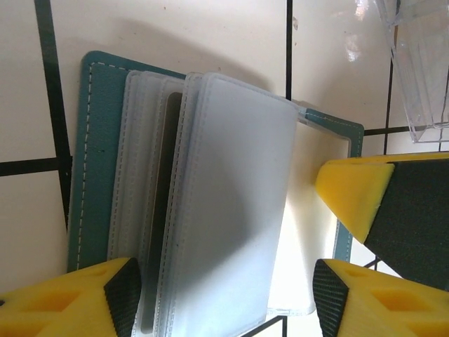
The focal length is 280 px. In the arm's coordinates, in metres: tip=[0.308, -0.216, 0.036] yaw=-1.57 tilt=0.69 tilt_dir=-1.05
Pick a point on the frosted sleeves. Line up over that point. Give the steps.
Frosted sleeves: pixel (231, 203)
Going straight down, the gripper lands at: (213, 261)
Error right in the image ≈ 0.007 m
Error up in the image ≈ 0.021 m
Image right, in the arm's axes = (cos(yaw), sin(yaw)) = (cos(-1.57), sin(-1.57)) = (0.001, -1.000)
Image up, in the arm's axes = (-sin(yaw), cos(yaw)) = (1.000, 0.001)
Move = error right × image right + error up × image up = 0.007 × (0.001, -1.000) + 0.021 × (1.000, 0.001) = (0.021, -0.007) m
Goal = tip + move = (0.308, -0.216) + (0.021, -0.007) = (0.329, -0.223) m
Length of the move = √(0.021² + (-0.007)²) = 0.022 m
Already lined up (within 0.02 m)? 0.022 ≥ 0.02, so no
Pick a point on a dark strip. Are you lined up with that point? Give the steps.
Dark strip: pixel (161, 202)
Going straight down, the gripper lands at: (213, 261)
Error right in the image ≈ -0.015 m
Error up in the image ≈ 0.022 m
Image right, in the arm's axes = (cos(yaw), sin(yaw)) = (cos(-1.57), sin(-1.57)) = (0.001, -1.000)
Image up, in the arm's axes = (-sin(yaw), cos(yaw)) = (1.000, 0.001)
Move = error right × image right + error up × image up = -0.015 × (0.001, -1.000) + 0.022 × (1.000, 0.001) = (0.022, 0.015) m
Goal = tip + move = (0.308, -0.216) + (0.022, 0.015) = (0.330, -0.201) m
Length of the move = √(0.022² + 0.015²) = 0.027 m
Lined up (within 0.02 m)? 0.027 ≥ 0.02, so no
